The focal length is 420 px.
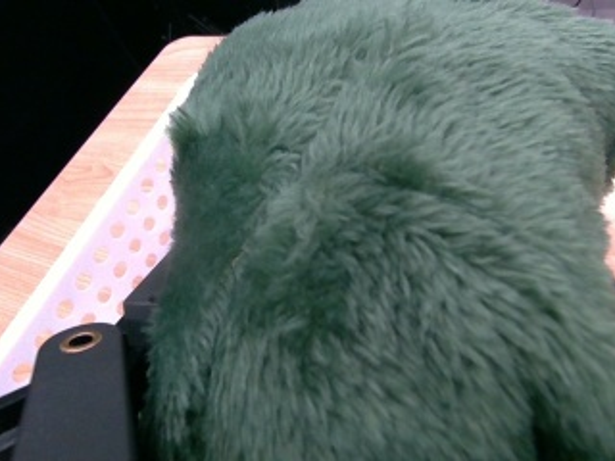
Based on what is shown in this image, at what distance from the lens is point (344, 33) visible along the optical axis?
0.07 meters

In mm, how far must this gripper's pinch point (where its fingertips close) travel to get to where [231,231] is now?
53

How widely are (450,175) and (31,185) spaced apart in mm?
1087

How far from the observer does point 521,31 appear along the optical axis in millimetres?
69

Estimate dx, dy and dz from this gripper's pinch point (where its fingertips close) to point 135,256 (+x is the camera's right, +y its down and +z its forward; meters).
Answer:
(-0.108, 0.008, 0.119)

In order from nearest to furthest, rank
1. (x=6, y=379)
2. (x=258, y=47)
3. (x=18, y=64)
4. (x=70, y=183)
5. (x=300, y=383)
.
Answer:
(x=300, y=383) → (x=258, y=47) → (x=6, y=379) → (x=70, y=183) → (x=18, y=64)

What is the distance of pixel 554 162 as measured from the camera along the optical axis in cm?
6.1

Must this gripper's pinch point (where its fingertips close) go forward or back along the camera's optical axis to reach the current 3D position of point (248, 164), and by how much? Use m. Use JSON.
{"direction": "back", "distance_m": 0.044}

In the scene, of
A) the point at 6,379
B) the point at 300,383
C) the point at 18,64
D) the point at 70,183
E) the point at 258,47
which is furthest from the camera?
the point at 18,64

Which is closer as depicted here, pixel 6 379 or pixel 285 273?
pixel 285 273

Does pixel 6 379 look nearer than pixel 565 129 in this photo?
No

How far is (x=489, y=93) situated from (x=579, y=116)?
0.052 ft

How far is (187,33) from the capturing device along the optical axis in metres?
1.26

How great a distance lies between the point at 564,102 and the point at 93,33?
3.887 ft

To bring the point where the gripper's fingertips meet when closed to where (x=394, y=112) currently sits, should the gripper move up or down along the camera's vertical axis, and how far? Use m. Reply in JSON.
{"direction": "up", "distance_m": 0.025}

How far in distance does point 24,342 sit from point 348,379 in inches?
7.20

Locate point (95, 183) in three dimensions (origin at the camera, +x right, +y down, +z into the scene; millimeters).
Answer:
(-174, -39, 353)

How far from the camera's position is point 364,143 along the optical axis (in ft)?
0.21

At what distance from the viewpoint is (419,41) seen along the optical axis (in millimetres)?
69

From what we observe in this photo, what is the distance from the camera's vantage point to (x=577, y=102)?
6.5cm

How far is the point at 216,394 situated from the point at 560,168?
6.1cm

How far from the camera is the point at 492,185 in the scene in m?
0.06

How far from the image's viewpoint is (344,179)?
2.45 inches

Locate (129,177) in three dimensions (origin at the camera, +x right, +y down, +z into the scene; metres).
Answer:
(-0.092, -0.027, 0.222)

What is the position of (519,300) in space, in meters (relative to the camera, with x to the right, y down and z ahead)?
(0.028, 0.009, 0.053)

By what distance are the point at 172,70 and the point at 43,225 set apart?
194mm
